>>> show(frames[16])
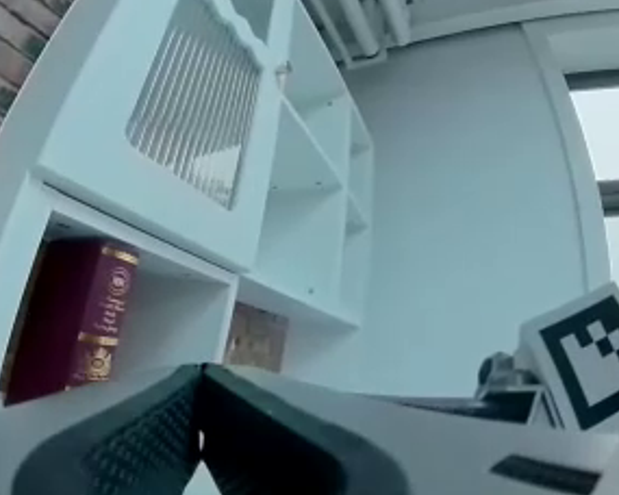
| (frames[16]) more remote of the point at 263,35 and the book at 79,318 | the point at 263,35 |
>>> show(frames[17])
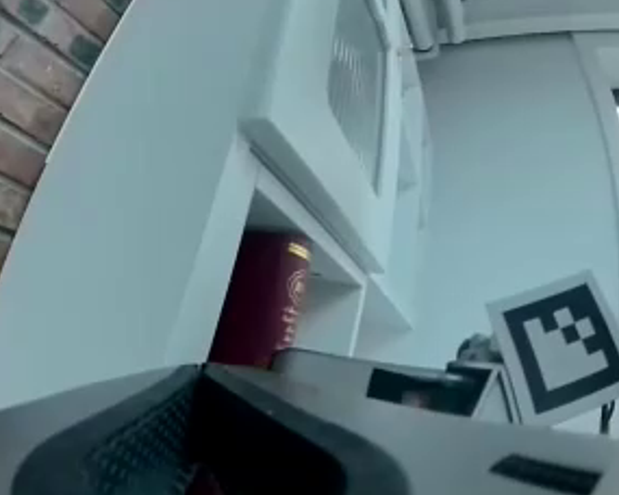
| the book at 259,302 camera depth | 8.4 inches |
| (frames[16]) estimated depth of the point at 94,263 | 9.4 inches |
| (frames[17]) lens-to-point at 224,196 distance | 5.8 inches |
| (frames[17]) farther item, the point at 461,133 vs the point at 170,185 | the point at 461,133 |
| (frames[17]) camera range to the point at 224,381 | 3.8 inches |
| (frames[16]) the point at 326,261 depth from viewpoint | 31.8 inches |
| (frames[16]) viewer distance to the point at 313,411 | 3.2 inches |
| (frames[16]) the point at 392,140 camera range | 56.3 inches |
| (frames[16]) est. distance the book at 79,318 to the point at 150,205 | 4.7 inches |
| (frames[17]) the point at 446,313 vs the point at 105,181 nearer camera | the point at 105,181 |
